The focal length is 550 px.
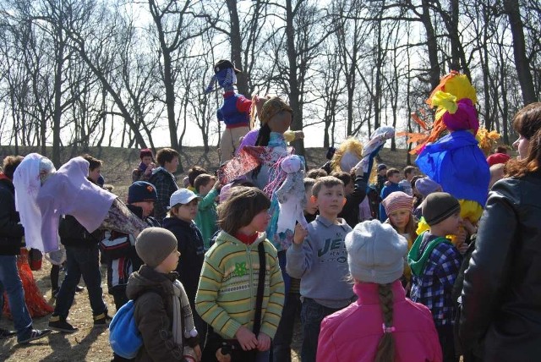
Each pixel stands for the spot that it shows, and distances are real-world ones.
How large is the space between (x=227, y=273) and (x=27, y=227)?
289cm

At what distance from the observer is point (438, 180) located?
445 cm

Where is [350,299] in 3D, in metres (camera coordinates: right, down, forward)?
(0.57, 0.85, 3.91)

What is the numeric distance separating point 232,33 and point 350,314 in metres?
15.7

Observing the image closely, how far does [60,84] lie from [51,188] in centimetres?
2551

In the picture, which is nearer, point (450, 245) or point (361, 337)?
point (361, 337)

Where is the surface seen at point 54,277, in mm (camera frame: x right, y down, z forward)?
(-3281, 1470, 8328)

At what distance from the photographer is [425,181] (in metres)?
4.86

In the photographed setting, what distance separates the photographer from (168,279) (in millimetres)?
3283

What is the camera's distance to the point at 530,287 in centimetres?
225

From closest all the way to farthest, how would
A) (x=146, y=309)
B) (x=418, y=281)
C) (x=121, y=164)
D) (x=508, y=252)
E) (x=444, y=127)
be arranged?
(x=508, y=252) < (x=146, y=309) < (x=418, y=281) < (x=444, y=127) < (x=121, y=164)

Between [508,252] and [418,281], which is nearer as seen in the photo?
[508,252]

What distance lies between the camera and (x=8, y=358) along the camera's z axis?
560cm

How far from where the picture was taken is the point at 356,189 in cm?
526

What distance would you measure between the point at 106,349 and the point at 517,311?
4697mm

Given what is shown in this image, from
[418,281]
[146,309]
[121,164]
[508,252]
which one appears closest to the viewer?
[508,252]

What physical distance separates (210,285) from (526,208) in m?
1.83

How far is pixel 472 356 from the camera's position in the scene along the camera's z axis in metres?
2.60

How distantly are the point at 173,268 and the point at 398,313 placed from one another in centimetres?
154

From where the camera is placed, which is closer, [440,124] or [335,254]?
[335,254]

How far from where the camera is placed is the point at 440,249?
11.7 ft

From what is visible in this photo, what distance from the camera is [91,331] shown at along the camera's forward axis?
645 centimetres

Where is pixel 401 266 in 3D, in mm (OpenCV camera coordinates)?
(595, 391, 2498)
